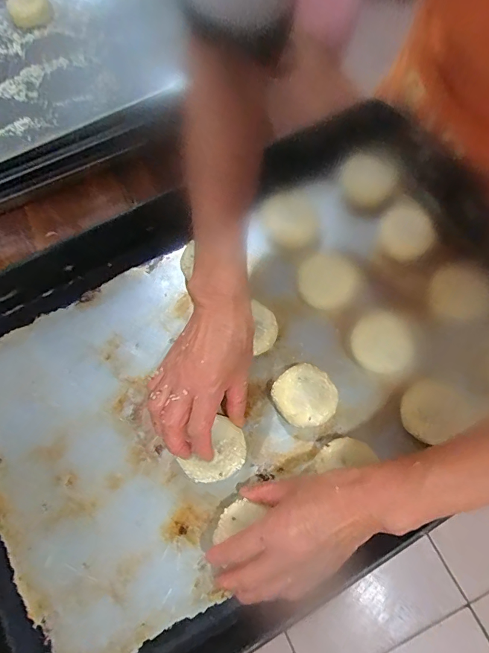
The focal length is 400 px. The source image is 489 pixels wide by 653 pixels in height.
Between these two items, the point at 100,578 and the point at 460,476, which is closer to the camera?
the point at 460,476

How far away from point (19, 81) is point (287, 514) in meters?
0.681

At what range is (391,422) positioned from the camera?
0.374 meters

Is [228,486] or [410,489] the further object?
[228,486]

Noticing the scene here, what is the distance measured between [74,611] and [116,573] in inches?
1.69

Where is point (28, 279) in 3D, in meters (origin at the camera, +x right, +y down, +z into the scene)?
(-0.221, -0.046, 0.428)

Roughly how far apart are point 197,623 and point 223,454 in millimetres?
136

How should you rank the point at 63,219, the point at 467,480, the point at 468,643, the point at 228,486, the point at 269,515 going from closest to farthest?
the point at 467,480
the point at 269,515
the point at 228,486
the point at 63,219
the point at 468,643

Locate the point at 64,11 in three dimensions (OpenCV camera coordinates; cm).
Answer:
(-27.9, -48.5, 68.5)

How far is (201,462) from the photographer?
1.133ft

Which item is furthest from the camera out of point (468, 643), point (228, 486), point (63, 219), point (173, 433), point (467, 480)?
point (468, 643)

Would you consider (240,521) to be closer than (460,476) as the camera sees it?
No

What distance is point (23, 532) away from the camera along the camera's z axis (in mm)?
349

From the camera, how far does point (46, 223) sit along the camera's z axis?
55.1 cm

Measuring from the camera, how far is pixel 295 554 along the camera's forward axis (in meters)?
0.280

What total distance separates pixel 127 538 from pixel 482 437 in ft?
0.974

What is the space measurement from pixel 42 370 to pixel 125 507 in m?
0.163

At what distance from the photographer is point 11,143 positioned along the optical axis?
0.560 m

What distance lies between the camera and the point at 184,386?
1.058 ft

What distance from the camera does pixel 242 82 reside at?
326 millimetres

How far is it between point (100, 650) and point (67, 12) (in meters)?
0.845

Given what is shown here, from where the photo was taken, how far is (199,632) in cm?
30.9

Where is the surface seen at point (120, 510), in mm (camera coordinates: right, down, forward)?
(-111, 167, 355)
